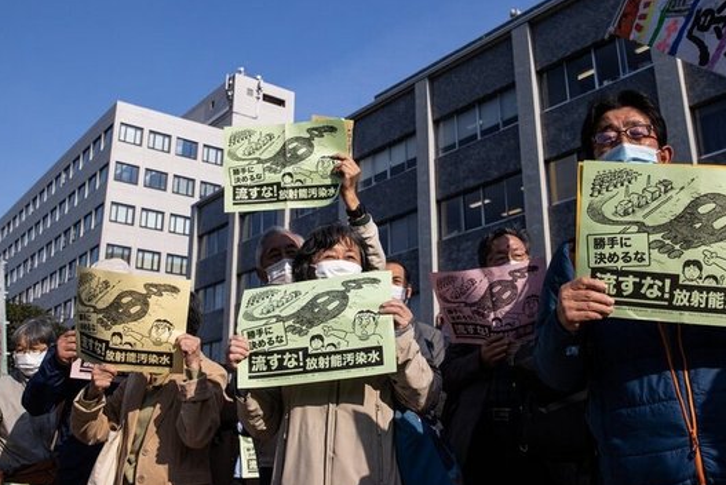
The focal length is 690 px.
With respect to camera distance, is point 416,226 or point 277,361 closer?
point 277,361

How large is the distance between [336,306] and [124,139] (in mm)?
59944

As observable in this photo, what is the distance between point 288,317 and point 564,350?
1.25 metres

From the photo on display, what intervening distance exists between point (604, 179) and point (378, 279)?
116 cm

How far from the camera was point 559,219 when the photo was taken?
63.0 feet

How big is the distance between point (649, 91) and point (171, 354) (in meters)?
17.4

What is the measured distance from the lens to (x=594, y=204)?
79.0 inches

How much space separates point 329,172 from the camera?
3986mm

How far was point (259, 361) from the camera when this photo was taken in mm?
2923

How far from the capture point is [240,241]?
3554cm

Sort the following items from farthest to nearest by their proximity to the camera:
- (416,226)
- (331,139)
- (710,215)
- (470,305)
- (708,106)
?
(416,226) → (708,106) → (331,139) → (470,305) → (710,215)

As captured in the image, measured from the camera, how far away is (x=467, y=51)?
23.3 meters

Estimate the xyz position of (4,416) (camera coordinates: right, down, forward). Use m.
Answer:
(-2.20, 1.07, 4.48)

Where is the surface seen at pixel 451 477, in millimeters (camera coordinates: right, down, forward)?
(361, 951, 2821)

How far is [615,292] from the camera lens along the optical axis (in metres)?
1.94

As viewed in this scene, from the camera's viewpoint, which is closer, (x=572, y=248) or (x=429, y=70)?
(x=572, y=248)

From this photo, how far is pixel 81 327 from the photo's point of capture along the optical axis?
344cm

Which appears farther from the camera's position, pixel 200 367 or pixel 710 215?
pixel 200 367

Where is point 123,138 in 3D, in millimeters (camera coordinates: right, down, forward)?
(-19916, -8733, 58626)

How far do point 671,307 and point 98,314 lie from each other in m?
2.62

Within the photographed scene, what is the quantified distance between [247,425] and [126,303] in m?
0.89

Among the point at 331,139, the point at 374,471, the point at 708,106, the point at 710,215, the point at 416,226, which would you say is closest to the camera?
the point at 710,215

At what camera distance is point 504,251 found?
3.83 metres
